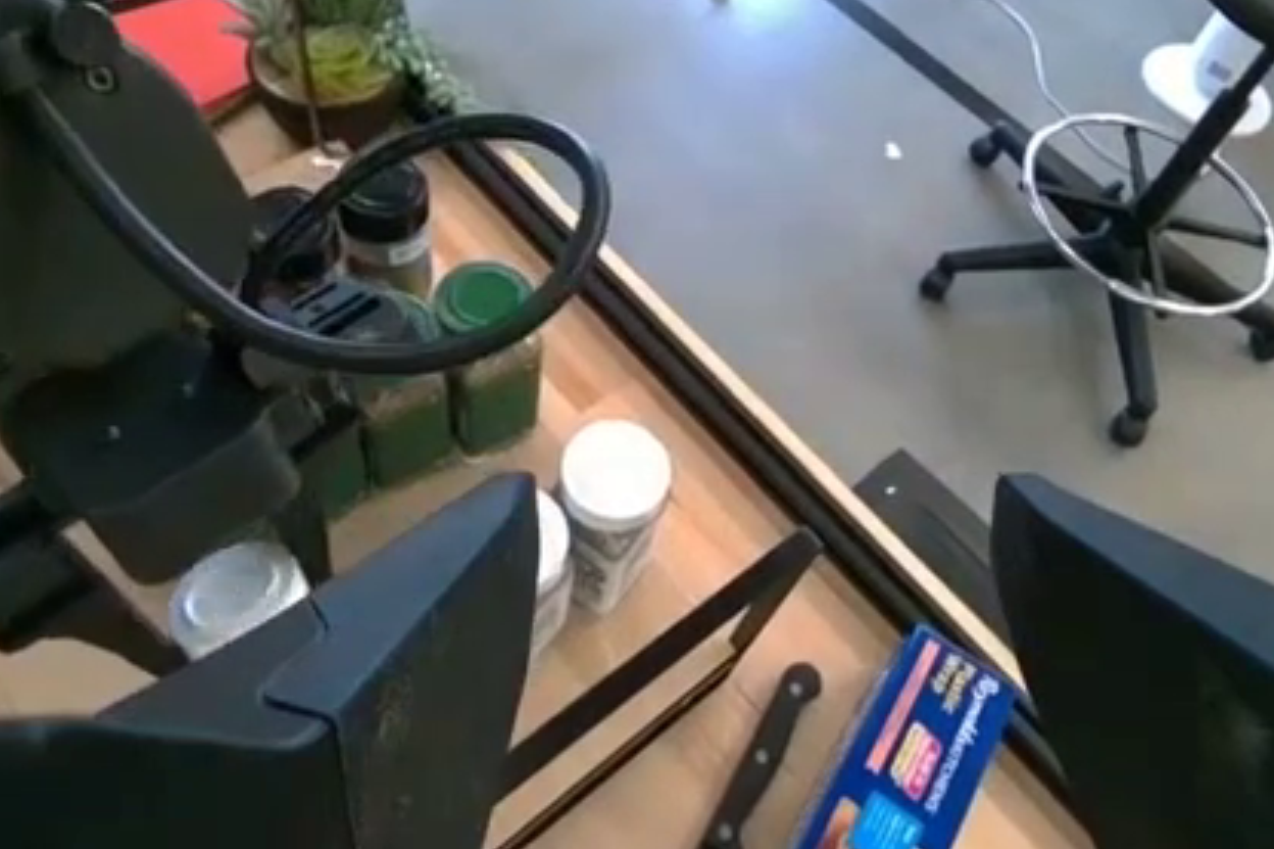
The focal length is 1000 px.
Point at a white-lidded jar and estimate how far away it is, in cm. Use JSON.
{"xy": [614, 476], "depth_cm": 40.4}
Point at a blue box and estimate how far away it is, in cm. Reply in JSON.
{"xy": [886, 816], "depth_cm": 43.5}
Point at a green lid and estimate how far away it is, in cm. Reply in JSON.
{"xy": [485, 289], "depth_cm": 44.6}
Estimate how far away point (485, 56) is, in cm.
198.9
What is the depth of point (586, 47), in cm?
205.0
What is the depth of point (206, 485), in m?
0.25
